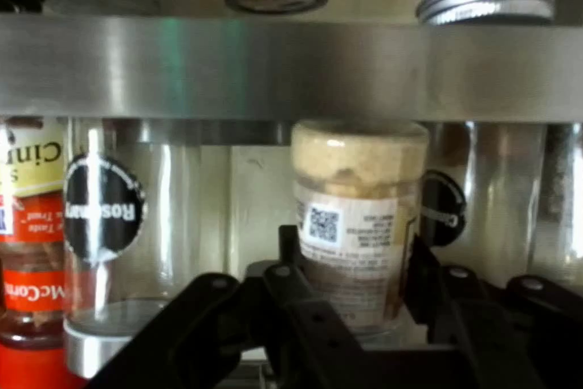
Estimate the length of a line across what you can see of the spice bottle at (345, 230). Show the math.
Actual size: about 3.6 cm
Edge pixels: (298, 230), (413, 232)
Size in the image = sqrt((413 - 298)^2 + (232 - 230)^2) = 115 px
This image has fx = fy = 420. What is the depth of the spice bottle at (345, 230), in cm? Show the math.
Distance = focal length * actual size / size in the image = 420 * 3.6 / 115 = 13.1 cm
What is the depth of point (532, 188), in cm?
15.6
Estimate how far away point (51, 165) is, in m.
0.141
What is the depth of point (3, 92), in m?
0.101
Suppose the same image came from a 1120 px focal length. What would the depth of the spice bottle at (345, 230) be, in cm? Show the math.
Distance = focal length * actual size / size in the image = 1120 * 3.6 / 115 = 35.1 cm
